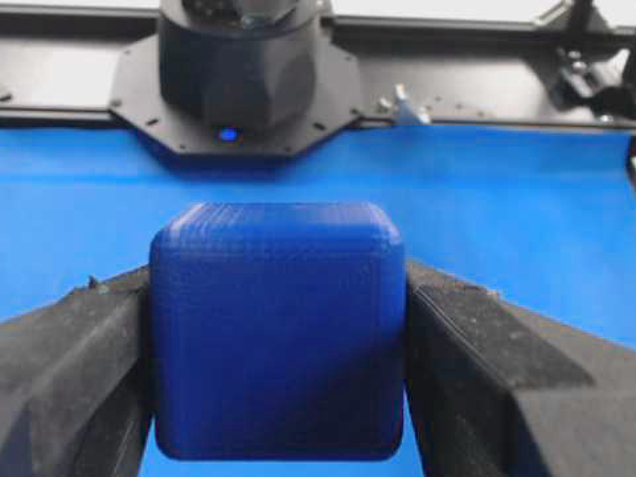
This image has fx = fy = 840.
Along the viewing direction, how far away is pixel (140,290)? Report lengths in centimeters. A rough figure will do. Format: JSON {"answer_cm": 14}
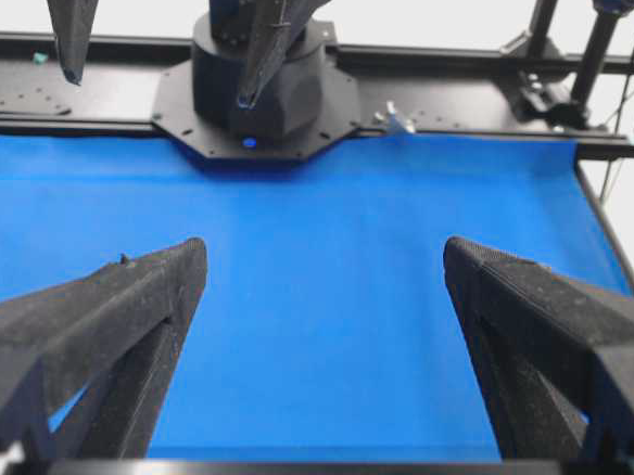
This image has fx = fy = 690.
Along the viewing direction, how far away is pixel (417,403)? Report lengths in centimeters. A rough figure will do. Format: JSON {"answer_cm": 47}
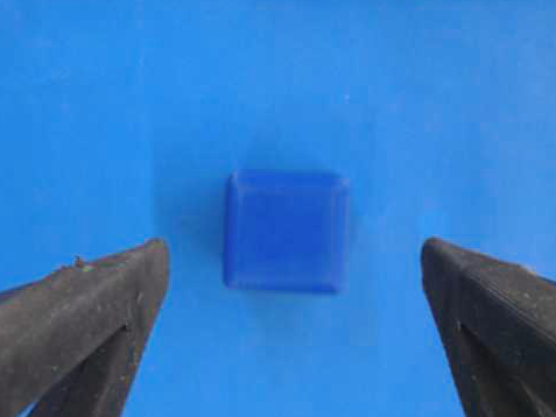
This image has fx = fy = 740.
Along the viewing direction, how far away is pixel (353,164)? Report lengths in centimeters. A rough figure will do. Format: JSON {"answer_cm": 28}
